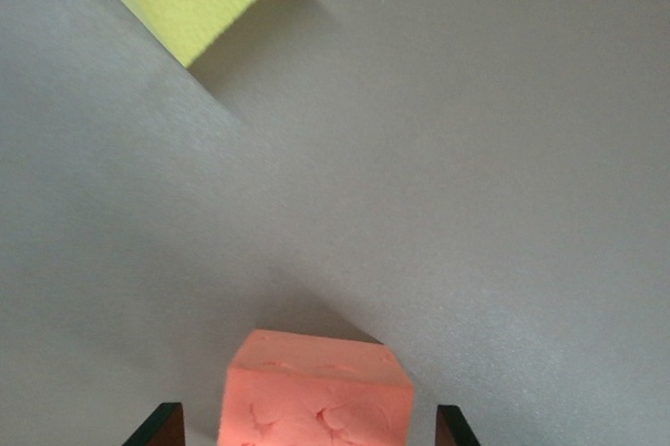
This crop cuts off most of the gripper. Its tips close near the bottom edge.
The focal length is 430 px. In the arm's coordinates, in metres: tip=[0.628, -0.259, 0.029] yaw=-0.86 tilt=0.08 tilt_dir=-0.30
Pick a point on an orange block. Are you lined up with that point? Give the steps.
Orange block: at (317, 408)
Going straight down, the gripper lands at: (309, 432)
Gap right in the picture: about 0.002 m
Gap up in the picture: about 0.018 m
Picture right, in the arm's axes = (cos(yaw), sin(yaw)) = (cos(-0.86), sin(-0.86)) = (0.652, -0.758)
Picture up, in the arm's axes = (-sin(yaw), cos(yaw)) = (0.758, 0.652)
Move = gap right * picture right + gap up * picture up = 0.002 * (0.652, -0.758) + 0.018 * (0.758, 0.652) = (0.015, 0.010) m
Goal = tip + move = (0.628, -0.259) + (0.015, 0.010) = (0.643, -0.249) m
Length of the move = sqrt(0.015^2 + 0.010^2) = 0.018 m
Lined up (within 0.02 m)? 0.018 < 0.02, so yes
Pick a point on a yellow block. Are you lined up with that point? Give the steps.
Yellow block: at (186, 24)
Going straight down, the gripper lands at: (309, 432)
Gap right in the picture: about -0.042 m
Gap up in the picture: about 0.154 m
Picture right, in the arm's axes = (cos(yaw), sin(yaw)) = (cos(-0.86), sin(-0.86)) = (0.652, -0.758)
Picture up, in the arm's axes = (-sin(yaw), cos(yaw)) = (0.758, 0.652)
Move = gap right * picture right + gap up * picture up = -0.042 * (0.652, -0.758) + 0.154 * (0.758, 0.652) = (0.089, 0.132) m
Goal = tip + move = (0.628, -0.259) + (0.089, 0.132) = (0.717, -0.127) m
Length of the move = sqrt(0.089^2 + 0.132^2) = 0.159 m
Lined up (within 0.02 m)? 0.159 >= 0.02, so no
